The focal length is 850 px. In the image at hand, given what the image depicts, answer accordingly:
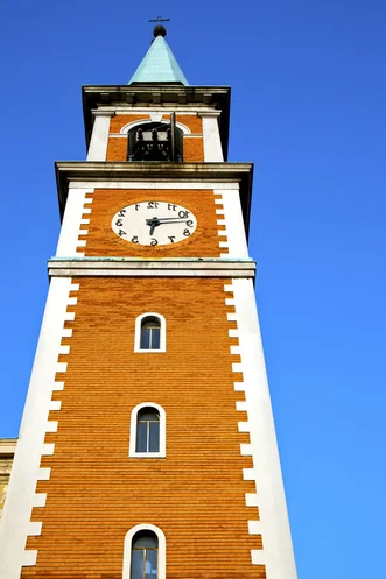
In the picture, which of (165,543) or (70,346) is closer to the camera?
(165,543)

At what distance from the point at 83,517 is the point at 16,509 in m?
1.11

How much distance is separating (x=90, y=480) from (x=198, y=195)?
10.5 meters

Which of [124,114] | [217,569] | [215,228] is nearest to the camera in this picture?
[217,569]

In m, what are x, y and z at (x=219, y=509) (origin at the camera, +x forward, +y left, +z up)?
(13.82, -0.44, -3.61)

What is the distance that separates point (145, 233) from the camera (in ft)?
69.0

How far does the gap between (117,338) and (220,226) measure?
17.3 ft

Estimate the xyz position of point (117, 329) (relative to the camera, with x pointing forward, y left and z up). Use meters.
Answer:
(17.71, 1.59, -0.83)

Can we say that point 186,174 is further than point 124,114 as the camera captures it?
No

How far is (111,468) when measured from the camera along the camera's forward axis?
47.4ft

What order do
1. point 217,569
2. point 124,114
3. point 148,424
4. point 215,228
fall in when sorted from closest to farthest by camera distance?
point 217,569, point 148,424, point 215,228, point 124,114

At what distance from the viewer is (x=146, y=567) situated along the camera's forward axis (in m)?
13.0

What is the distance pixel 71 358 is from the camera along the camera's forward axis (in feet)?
55.3

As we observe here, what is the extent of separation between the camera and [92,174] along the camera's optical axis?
23.3 m

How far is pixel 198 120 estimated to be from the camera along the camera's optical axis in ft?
91.0

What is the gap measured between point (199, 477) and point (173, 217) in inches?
354

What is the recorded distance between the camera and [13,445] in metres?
15.5

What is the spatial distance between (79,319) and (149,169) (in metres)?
6.75

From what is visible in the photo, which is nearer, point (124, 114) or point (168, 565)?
point (168, 565)

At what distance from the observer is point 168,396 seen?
1604 centimetres

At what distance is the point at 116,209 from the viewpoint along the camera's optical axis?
72.0ft

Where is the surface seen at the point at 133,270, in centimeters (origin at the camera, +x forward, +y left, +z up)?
(1951, 137, 43)

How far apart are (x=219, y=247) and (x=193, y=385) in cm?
515
